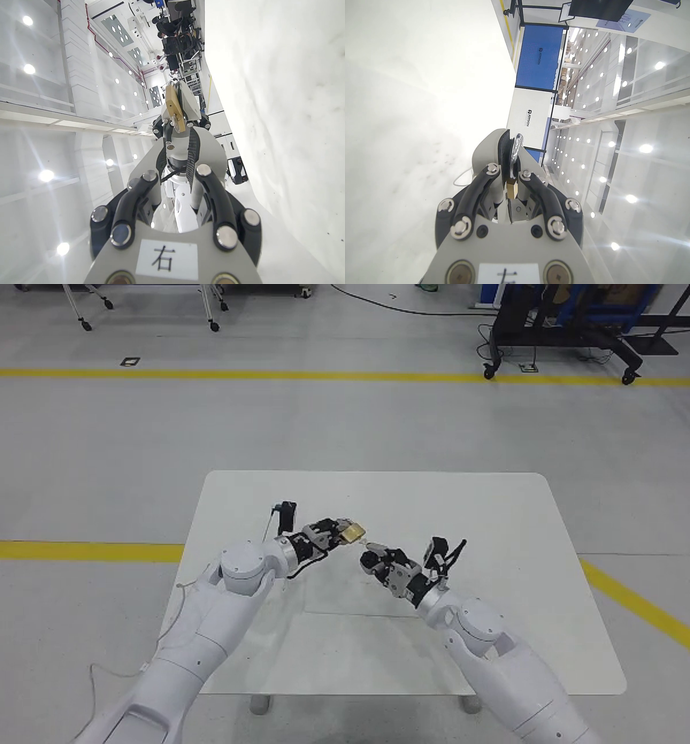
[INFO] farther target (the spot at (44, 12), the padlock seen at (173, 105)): the spot at (44, 12)
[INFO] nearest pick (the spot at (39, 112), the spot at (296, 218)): the spot at (296, 218)
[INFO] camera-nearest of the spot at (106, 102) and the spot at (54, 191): the spot at (54, 191)
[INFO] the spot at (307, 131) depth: 15 centimetres
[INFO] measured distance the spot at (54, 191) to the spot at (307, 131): 341 centimetres
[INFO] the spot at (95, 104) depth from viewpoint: 363 centimetres
